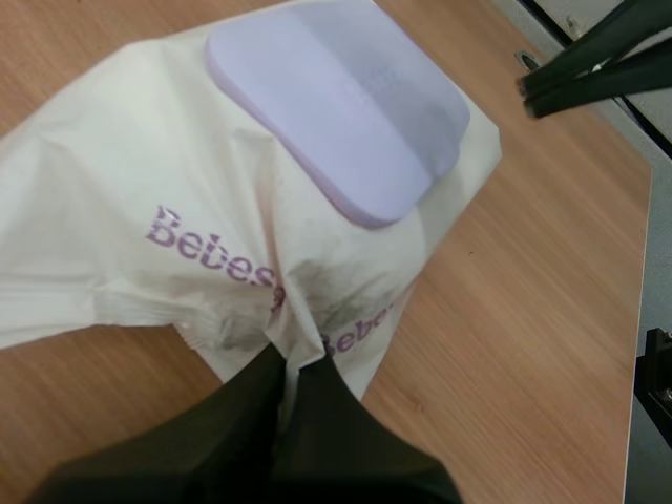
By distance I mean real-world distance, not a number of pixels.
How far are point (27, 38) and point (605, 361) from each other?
379mm

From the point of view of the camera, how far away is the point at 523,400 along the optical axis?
0.220m

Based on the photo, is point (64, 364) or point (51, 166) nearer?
point (51, 166)

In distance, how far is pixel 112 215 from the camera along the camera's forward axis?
104 mm

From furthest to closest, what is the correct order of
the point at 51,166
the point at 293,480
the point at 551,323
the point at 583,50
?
the point at 551,323
the point at 583,50
the point at 51,166
the point at 293,480

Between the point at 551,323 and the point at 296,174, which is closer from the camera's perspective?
the point at 296,174

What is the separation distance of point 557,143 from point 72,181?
472 millimetres

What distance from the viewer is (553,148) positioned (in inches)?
17.21

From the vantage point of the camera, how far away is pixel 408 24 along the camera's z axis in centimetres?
40.8

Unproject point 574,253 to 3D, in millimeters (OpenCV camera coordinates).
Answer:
(193, 2, 337)

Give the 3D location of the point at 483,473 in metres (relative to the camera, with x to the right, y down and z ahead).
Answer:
(0.064, 0.101, 0.184)

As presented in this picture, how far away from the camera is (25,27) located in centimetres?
18.9

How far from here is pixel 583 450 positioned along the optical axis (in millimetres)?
223

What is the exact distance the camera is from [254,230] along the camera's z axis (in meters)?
0.108

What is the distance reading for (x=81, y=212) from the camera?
0.105 metres

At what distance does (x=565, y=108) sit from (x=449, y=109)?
39 millimetres

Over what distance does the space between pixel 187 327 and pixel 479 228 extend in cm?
21.4

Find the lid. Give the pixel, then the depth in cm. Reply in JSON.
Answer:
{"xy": [342, 101], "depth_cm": 12.5}
